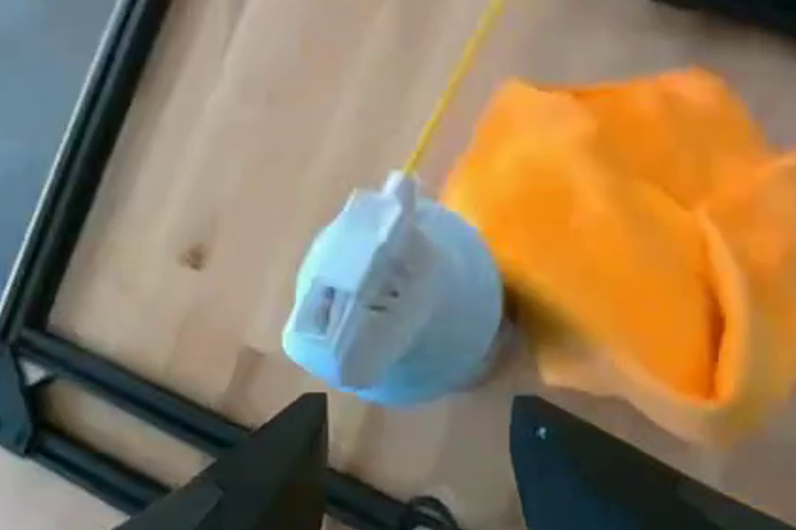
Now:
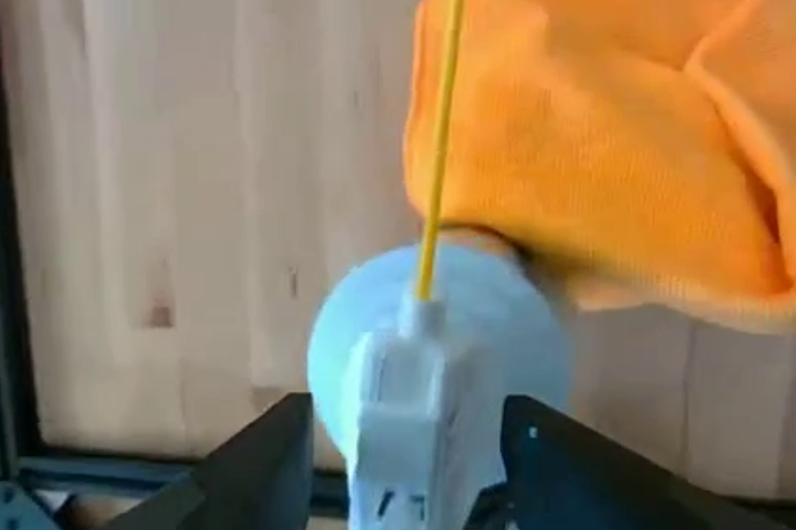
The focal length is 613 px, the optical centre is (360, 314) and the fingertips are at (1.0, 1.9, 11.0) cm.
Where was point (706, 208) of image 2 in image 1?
[668, 314]
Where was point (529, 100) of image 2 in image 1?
[556, 183]
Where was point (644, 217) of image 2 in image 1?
[616, 302]
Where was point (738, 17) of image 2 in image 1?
[744, 188]
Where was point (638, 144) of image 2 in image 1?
[631, 247]
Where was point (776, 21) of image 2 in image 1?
[772, 200]
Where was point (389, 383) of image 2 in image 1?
[355, 212]
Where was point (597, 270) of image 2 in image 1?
[565, 331]
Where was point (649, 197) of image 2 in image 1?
[626, 288]
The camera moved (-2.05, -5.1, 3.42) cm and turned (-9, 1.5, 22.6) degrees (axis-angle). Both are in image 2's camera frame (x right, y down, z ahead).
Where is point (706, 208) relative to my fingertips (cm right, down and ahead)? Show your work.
Match in image 1: (668, 314)
Lens distortion: small
Without the rotation = (668, 314) rotated by (9, -1.5, -22.6) degrees = (614, 102)
Disparity in y = 102 − 208 = -106 px
Pixels from centre = 102 − 314 = -212 px
Depth = (focal length × move down − pixels from centre × move ahead) ÷ disparity = (613 × (-5.1) − (-212) × 3.42) ÷ (-106) = (-3126.3 − (-725.04)) ÷ (-106) = -2401.26 ÷ (-106) = 22.7 cm
Right of the camera = (x − centre x) × depth ÷ focal length = (706 − 360) × 22.7 ÷ 613 = 12.8 cm
Down from the camera = (y − centre y) × depth ÷ focal length = (208 − 314) × 22.7 ÷ 613 = -3.9 cm
Offset = (right, down, depth) − fingertips = (12.8, -3.9, 22.7) − (1.0, 1.9, 11.0) = (11.8, -5.8, 11.7) cm
If I closed now, would that point be between the fingertips? no
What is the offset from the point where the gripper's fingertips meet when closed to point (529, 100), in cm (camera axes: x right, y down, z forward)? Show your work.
Match in image 1: (556, 183)
Lens distortion: small
Without the rotation = (556, 183) rotated by (9, -1.5, -22.6) degrees = (462, 15)
Disparity in y = 15 − 100 = -85 px
Pixels from centre = 15 − 314 = -299 px
Depth = (focal length × move down − pixels from centre × move ahead) ÷ disparity = (613 × (-5.1) − (-299) × 3.42) ÷ (-85) = (-3126.3 − (-1022.58)) ÷ (-85) = -2103.72 ÷ (-85) = 24.7 cm
Right of the camera = (x − centre x) × depth ÷ focal length = (529 − 360) × 24.7 ÷ 613 = 6.8 cm
Down from the camera = (y − centre y) × depth ÷ focal length = (100 − 314) × 24.7 ÷ 613 = -8.6 cm
Offset = (right, down, depth) − fingertips = (6.8, -8.6, 24.7) − (1.0, 1.9, 11.0) = (5.8, -10.5, 13.7) cm
If I closed now, would that point be between the fingertips? no
